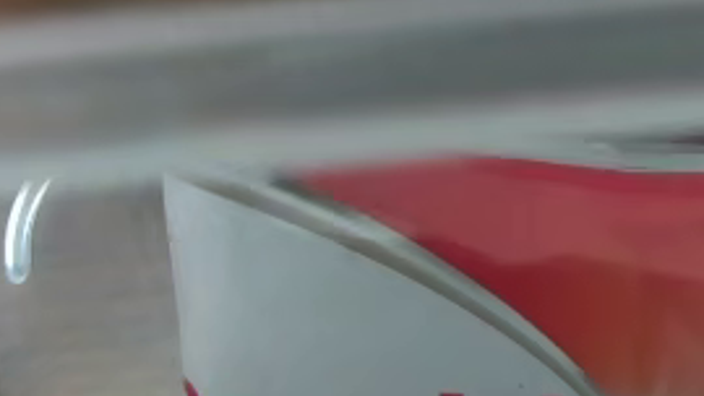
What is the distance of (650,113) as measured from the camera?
122 mm

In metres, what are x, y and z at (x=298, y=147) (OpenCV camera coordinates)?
(-0.007, -0.008, 0.131)

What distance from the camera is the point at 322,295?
0.070 m

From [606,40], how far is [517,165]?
0.060 metres

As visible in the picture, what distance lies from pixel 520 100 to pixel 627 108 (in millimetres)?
16

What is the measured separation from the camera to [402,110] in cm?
12.8

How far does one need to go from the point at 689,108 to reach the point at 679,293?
6.3 cm

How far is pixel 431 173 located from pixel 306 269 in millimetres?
13

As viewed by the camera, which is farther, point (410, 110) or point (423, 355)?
point (410, 110)

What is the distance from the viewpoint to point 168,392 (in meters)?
0.147

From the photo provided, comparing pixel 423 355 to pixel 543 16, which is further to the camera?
pixel 543 16

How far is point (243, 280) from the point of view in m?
0.071

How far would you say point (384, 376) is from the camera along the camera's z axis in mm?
70

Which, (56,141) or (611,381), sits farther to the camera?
(56,141)

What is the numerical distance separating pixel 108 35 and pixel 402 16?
44mm

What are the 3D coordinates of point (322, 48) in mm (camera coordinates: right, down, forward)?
(-4, -22, 130)

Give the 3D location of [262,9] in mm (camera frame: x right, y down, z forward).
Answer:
(-13, -28, 131)

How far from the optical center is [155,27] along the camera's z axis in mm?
133

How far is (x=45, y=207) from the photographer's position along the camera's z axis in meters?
0.142

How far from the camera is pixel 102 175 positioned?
0.139 metres

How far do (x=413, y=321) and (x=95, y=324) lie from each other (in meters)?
0.090
